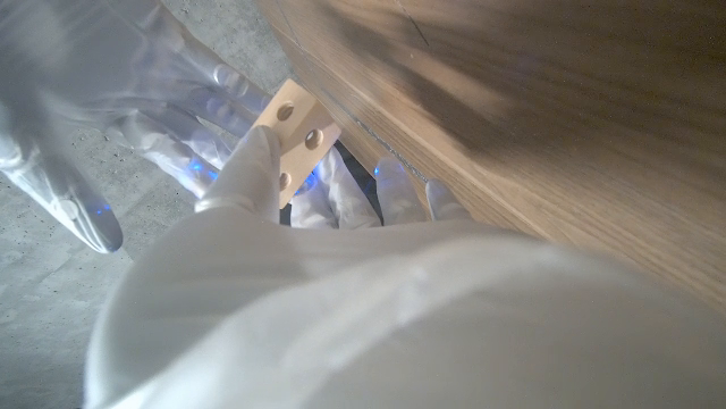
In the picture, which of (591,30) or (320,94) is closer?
(591,30)

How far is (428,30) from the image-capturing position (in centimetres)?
16.1

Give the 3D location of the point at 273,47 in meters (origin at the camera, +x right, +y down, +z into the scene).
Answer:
(-0.220, -0.397, 0.666)

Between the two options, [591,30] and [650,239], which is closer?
[591,30]

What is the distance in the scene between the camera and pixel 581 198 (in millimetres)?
139

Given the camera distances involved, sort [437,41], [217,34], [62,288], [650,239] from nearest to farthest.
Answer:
[650,239] → [437,41] → [217,34] → [62,288]

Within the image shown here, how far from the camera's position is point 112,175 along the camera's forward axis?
64.9cm

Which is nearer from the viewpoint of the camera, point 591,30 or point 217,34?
point 591,30

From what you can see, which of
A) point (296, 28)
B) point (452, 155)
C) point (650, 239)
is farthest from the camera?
point (296, 28)

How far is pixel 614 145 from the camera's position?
0.354ft

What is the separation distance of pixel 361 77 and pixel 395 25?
13.1cm

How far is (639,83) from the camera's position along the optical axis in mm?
88

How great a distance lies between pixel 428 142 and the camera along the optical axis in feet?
0.868

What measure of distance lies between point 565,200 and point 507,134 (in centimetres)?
4.9

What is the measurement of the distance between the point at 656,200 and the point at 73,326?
1.363 meters

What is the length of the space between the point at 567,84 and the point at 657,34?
0.103ft

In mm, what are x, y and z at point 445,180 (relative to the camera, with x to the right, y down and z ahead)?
(99, -32, 286)

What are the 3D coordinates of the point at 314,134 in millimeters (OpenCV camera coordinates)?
(-25, -40, 145)

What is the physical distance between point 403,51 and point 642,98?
0.493 ft

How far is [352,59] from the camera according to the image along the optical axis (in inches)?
11.79

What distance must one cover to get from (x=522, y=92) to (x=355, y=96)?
0.280 m

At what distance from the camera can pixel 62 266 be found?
0.724 m

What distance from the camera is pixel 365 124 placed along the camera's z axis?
0.426m
